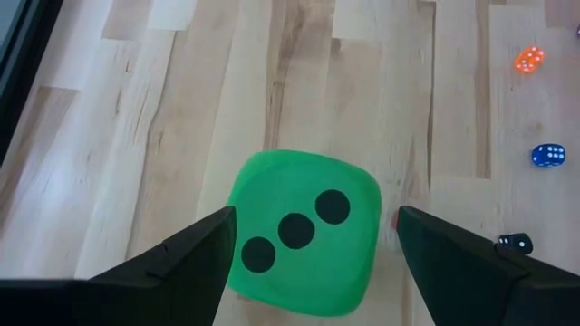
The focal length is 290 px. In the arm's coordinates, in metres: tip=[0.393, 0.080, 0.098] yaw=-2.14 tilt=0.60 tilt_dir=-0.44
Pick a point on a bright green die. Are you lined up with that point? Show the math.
Bright green die: at (304, 230)
Where the gripper would land if it went straight down: (320, 221)
Offset right in the image ≈ -0.008 m
Offset up in the image ≈ -0.004 m
Image right, in the arm's axes = (cos(yaw), sin(yaw)) = (cos(-2.14), sin(-2.14)) = (-0.539, -0.842)
Image up, in the arm's axes = (-sin(yaw), cos(yaw)) = (0.842, -0.539)
Move = offset right · image right + offset up · image up = -0.008 · (-0.539, -0.842) + (-0.004) · (0.842, -0.539) = (0.001, 0.009) m
Target = tip + move = (0.393, 0.080) + (0.001, 0.009) = (0.394, 0.089) m
Distance to move = √(0.001² + 0.009²) = 0.009 m
Lined up (within 0.02 m)? 0.009 < 0.02, so yes
